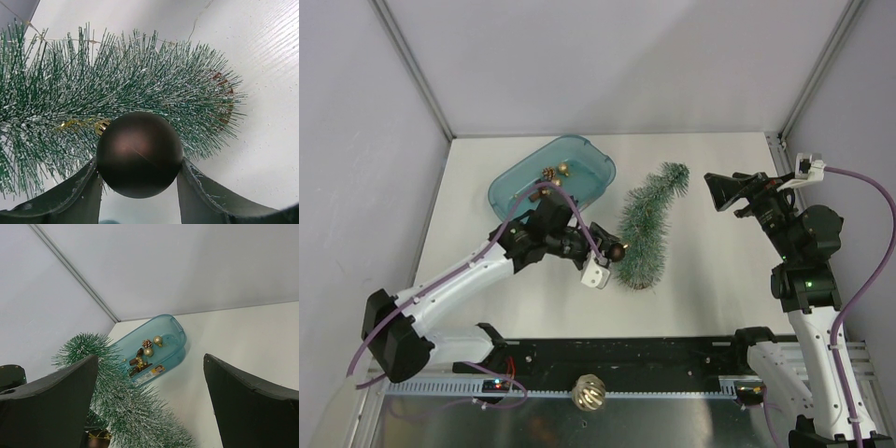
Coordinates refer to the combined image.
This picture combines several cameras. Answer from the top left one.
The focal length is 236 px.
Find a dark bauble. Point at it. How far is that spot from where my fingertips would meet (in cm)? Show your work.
Where the fingertips would meet: pixel (141, 161), depth ≈ 14.9 cm
Dark bauble: pixel (139, 154), depth ≈ 12.0 cm
Ahead = object depth − fingertip depth = 12.0 − 14.9 = -2.9 cm
Right of the fingertips ≈ -0.1 cm
Down from the fingertips ≈ -0.7 cm
Total distance = √(ahead² + right² + down²) = √((-2.9)² + (-0.1)² + (-0.7)²) = 3.0 cm
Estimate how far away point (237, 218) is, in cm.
5.1
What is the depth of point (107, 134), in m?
0.129
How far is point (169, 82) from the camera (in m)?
0.200
